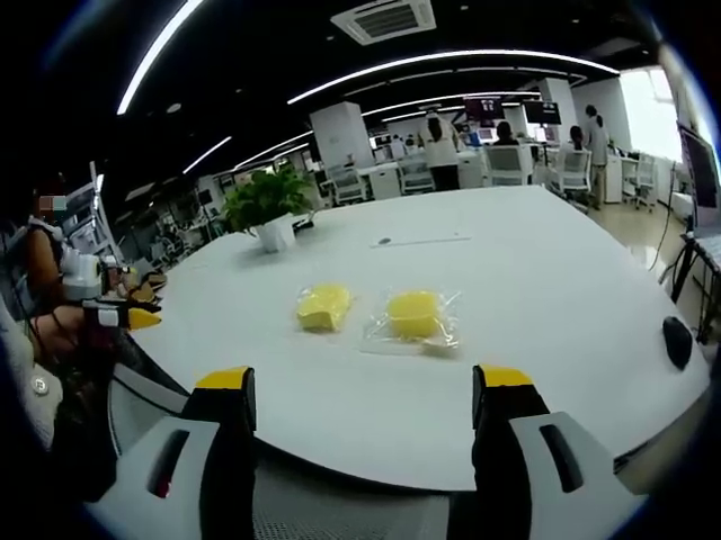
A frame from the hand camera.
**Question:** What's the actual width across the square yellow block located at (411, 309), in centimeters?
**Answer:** 7.0 centimeters

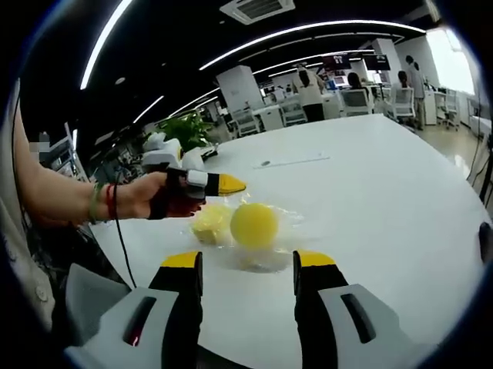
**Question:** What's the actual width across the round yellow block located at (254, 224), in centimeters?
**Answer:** 8.0 centimeters

